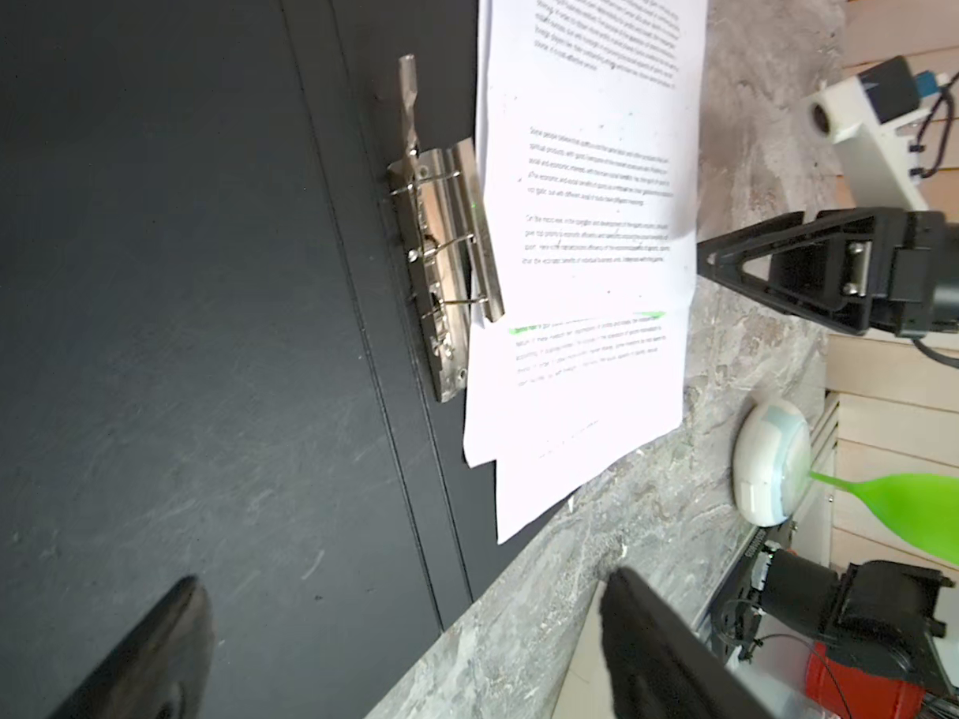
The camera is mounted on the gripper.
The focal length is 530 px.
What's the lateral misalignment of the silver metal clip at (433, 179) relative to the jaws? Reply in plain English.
To be in line with the silver metal clip, the fingertips should slide 1.4 centimeters to the right.
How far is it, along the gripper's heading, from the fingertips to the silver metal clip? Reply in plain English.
In the pointing direction, the distance still to close between the jaws and the silver metal clip is 13.7 centimeters.
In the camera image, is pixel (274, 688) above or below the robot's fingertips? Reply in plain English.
Pixel (274, 688) appears below the robot's fingertips in the camera image.
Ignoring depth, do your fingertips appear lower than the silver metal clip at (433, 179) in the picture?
Yes.
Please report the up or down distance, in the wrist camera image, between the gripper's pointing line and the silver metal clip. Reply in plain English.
In the end effector frame, the vertical misalignment between the approach axis and the silver metal clip is 3.5 centimeters up.
